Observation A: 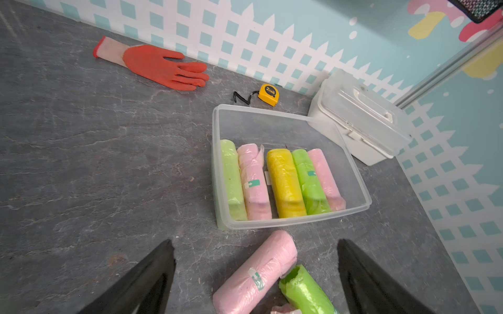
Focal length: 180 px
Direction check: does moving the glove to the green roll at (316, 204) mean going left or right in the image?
Right.
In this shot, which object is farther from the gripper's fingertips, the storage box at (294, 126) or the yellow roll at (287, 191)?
The storage box.
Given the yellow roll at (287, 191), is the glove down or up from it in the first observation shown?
Up.
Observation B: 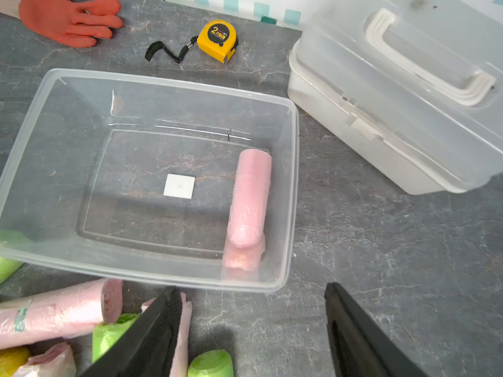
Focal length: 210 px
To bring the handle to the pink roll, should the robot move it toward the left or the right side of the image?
Left.
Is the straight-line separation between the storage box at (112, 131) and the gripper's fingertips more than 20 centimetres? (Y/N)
Y.
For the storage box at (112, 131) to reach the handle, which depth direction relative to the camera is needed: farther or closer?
Closer.
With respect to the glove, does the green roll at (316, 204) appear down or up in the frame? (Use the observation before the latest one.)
Down.
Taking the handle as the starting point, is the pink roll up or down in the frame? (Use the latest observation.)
Down.
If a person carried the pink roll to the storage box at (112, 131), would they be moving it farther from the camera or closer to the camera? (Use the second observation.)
Farther.
